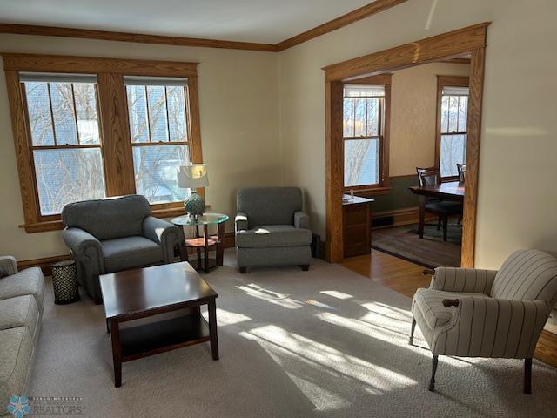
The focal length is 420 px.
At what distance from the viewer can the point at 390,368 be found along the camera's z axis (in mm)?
2701

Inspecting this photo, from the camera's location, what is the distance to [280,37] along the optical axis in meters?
5.07

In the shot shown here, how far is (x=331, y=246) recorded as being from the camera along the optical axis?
4.93 meters

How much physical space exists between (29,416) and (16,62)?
11.7ft

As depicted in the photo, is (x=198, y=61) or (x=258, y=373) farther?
(x=198, y=61)

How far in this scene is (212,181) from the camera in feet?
17.9

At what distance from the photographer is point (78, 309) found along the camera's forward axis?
12.4 ft

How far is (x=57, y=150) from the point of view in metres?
4.64

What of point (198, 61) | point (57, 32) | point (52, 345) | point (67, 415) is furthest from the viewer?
point (198, 61)

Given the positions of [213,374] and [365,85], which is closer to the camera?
[213,374]

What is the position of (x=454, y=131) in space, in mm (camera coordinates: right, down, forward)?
(3047, -1347, 7184)

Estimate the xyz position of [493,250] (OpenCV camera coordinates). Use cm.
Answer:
(157, 30, 303)

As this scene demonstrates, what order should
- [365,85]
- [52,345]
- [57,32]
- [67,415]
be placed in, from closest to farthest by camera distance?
[67,415] < [52,345] < [57,32] < [365,85]

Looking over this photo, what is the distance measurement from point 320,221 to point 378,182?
192 centimetres

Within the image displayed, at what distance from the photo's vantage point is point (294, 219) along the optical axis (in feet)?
16.3

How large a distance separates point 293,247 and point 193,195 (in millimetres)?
1319

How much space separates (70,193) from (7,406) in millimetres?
3139

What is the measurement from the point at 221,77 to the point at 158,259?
251 cm

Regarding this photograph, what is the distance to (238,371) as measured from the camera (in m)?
2.70

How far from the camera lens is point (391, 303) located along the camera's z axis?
374 cm

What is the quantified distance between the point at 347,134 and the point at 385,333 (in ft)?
12.4

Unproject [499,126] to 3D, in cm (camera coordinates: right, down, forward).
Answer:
(154, -57, 290)
